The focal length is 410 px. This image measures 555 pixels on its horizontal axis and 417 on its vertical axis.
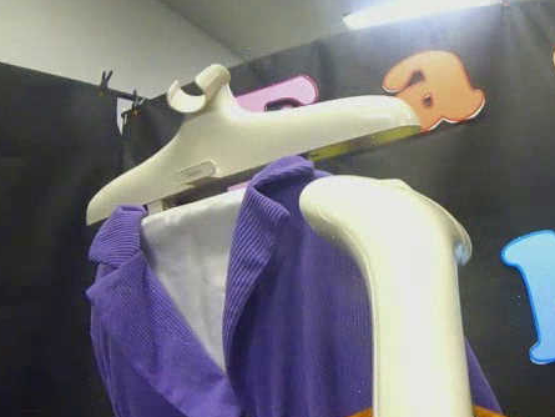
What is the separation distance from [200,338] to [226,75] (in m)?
0.30

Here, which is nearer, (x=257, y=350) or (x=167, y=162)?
(x=257, y=350)

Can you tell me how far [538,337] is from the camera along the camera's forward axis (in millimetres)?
620

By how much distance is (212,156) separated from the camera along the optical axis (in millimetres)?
401

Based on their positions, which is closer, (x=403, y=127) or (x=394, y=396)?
(x=394, y=396)

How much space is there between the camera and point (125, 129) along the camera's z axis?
1.39 meters

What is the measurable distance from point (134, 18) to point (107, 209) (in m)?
2.11

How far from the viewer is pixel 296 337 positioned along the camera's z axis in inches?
11.52

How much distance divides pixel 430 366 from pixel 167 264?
0.33 meters

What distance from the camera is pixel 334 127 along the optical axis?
0.35 meters

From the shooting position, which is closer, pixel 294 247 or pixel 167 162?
pixel 294 247

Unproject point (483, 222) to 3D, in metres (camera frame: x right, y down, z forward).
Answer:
(0.399, 0.030, 0.726)

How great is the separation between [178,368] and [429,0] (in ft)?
8.94

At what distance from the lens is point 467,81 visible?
814 mm

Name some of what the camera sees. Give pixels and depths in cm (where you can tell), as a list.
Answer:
- purple garment (286, 315): 29.8 cm
- garment steamer (418, 391): 9.8 cm
- hanger (236, 142)

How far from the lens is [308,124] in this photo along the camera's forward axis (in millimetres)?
359

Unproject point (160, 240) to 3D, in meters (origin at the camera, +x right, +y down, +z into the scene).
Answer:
(-0.119, 0.033, 0.396)

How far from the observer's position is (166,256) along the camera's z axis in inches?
15.43
